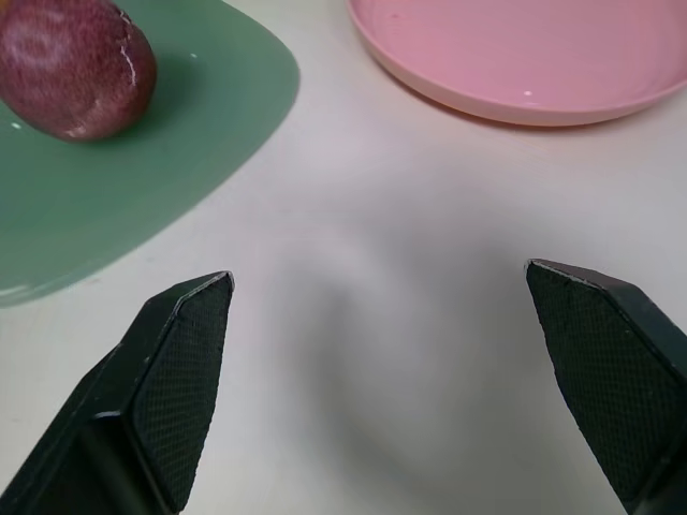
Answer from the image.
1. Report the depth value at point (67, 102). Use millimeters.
166 mm
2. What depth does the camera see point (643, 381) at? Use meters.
0.063 m
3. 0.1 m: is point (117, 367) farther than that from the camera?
no
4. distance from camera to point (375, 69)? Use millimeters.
236 mm
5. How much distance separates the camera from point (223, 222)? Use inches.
7.2 in
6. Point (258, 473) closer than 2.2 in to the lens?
no
